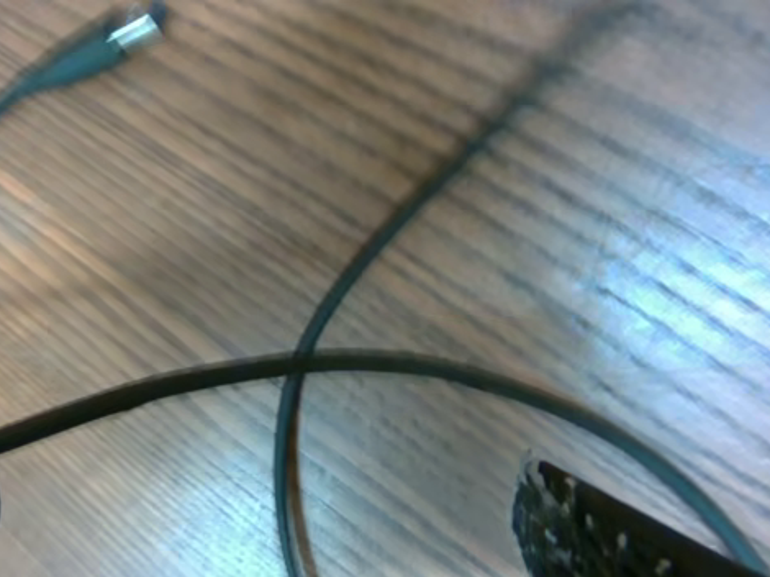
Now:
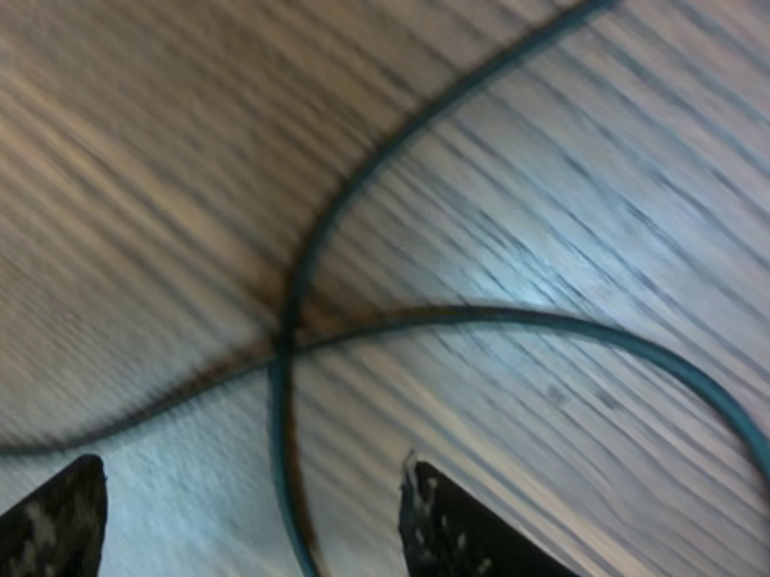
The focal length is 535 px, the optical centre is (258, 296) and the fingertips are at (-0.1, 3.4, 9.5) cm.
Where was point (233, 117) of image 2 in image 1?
[219, 256]
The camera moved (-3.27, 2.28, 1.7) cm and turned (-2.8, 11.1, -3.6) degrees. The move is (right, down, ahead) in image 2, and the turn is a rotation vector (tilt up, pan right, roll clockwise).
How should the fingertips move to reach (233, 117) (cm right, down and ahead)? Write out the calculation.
Match in image 1: (219, 256)
Lens distortion: small
Without the rotation = (219, 256) rotated by (2.8, -11.1, 3.6) degrees = (115, 222)
Disparity in x = 115 - 233 = -118 px
Pixels from centre = 115 - 258 = -143 px
Depth = (focal length · move right - pixels from centre · move ahead) / disparity = (535 · (-3.27) - (-143) · 1.7) / (-118) = (-1749.45 - (-243.1)) / (-118) = -1506.35 / (-118) = 12.8 cm
Right of the camera = (x - centre x) · depth / focal length = (233 - 258) · 12.8 / 535 = -0.6 cm
Down from the camera = (y - centre y) · depth / focal length = (117 - 296) · 12.8 / 535 = -4.3 cm
From the fingertips = (right, down, depth) - fingertips = (-0.6, -4.3, 12.8) - (-0.1, 3.4, 9.5) = (-0.5, -7.7, 3.3) cm
Between the fingers? no
